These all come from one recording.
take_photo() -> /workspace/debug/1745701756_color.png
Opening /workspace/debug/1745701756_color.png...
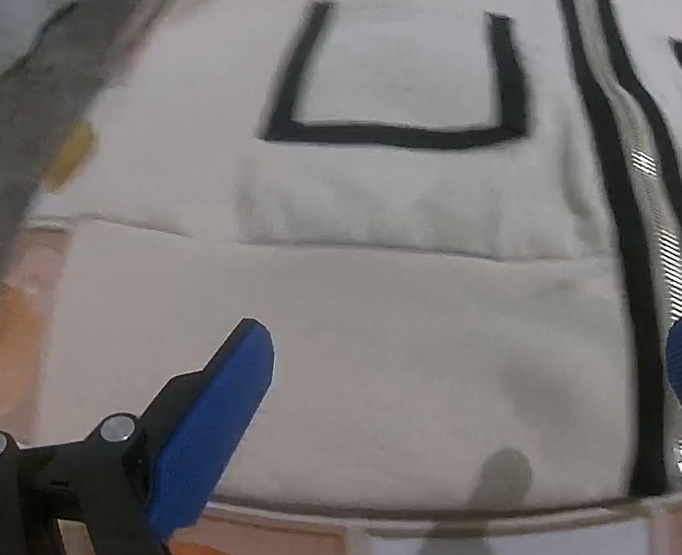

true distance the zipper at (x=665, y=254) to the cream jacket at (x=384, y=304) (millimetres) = 105
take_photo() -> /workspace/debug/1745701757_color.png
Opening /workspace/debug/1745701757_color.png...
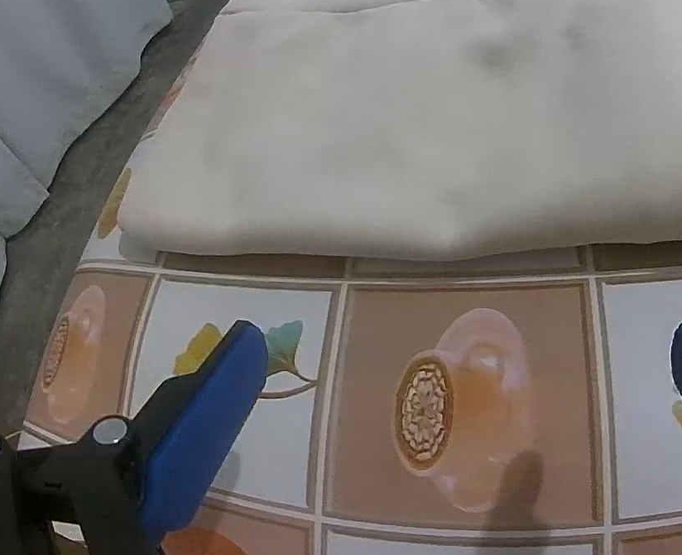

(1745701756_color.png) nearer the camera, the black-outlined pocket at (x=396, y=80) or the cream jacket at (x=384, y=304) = cream jacket
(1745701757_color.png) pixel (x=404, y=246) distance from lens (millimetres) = 195
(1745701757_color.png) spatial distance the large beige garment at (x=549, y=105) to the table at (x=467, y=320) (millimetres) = 96
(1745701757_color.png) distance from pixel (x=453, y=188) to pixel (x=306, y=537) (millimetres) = 148
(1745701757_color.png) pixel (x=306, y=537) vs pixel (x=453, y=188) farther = pixel (x=453, y=188)
